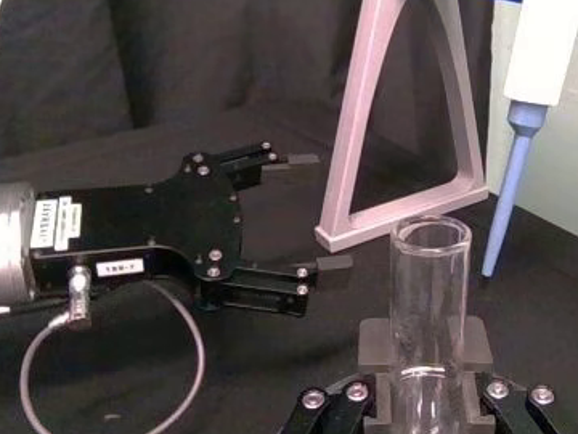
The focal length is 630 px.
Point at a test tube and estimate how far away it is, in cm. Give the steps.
Pixel: (440, 420)
Edge pixels: (392, 340), (461, 340)
Size in the image = 461 - 392 = 69 px
Actual size ≈ 1.6 cm
Distance from the camera = focal length * actual size / size in the image = 630 * 1.6 / 69 = 14.6 cm
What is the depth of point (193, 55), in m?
0.740
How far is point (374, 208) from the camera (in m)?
0.541
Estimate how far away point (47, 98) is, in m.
0.661
